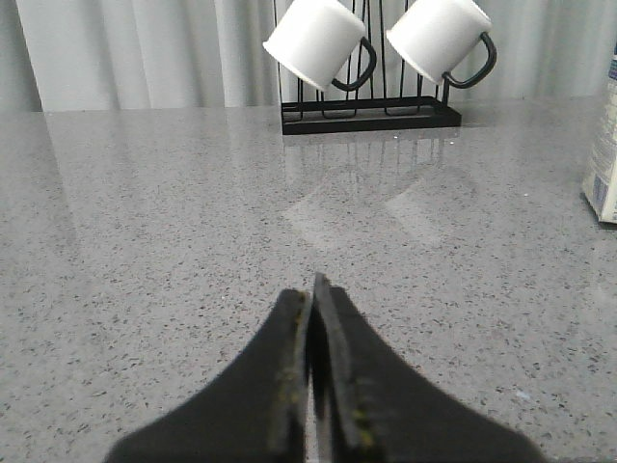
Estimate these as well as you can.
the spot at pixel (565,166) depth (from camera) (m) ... 0.45
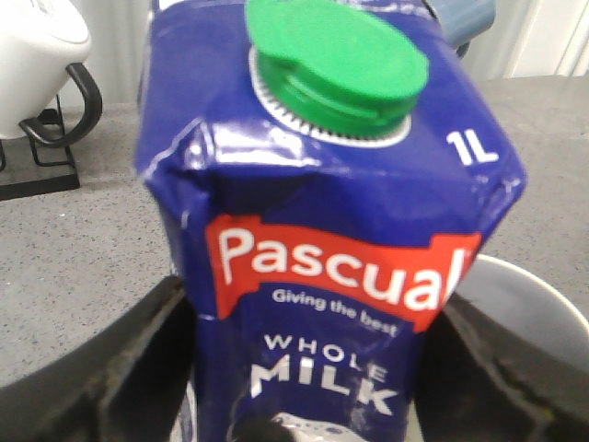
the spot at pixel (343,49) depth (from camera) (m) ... 0.08
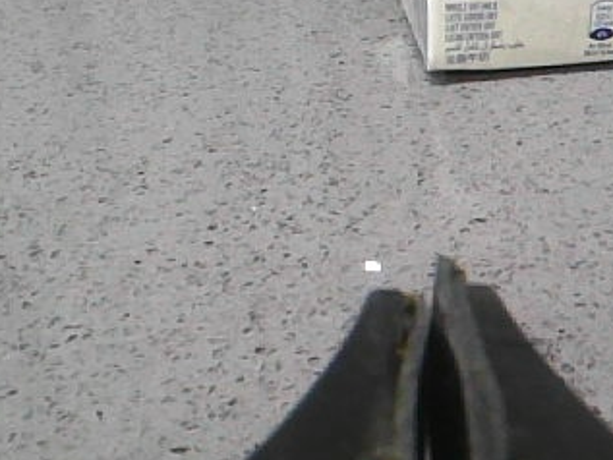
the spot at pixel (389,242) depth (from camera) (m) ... 0.25
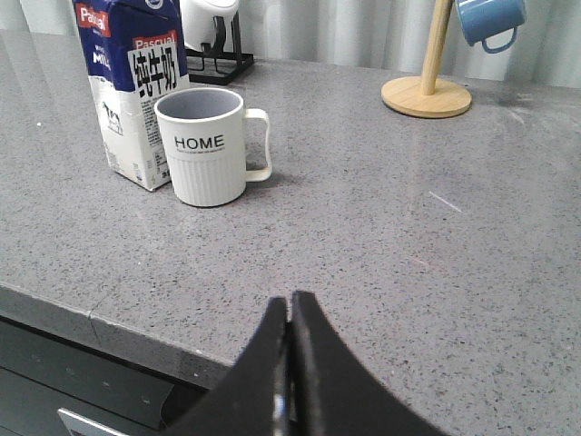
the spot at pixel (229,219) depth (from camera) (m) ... 0.41
